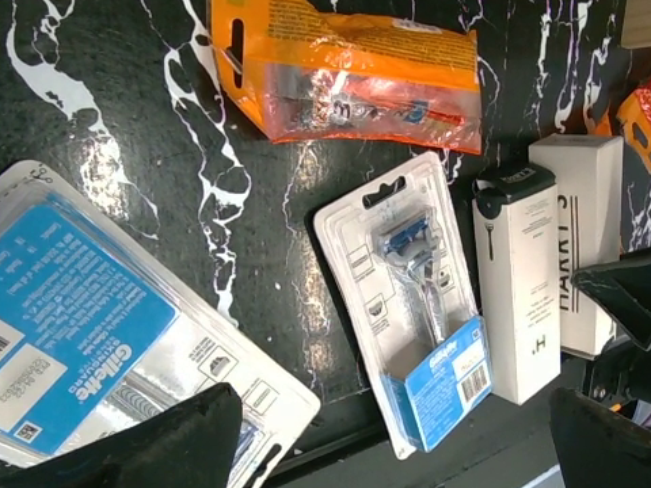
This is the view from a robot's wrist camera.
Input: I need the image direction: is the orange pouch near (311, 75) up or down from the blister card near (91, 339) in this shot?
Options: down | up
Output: up
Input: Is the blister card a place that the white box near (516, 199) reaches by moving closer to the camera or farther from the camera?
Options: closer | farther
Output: closer
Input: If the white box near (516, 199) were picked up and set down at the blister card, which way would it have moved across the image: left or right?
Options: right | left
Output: left
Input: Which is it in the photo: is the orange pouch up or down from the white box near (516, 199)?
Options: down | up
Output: up
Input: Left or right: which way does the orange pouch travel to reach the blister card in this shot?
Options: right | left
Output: left
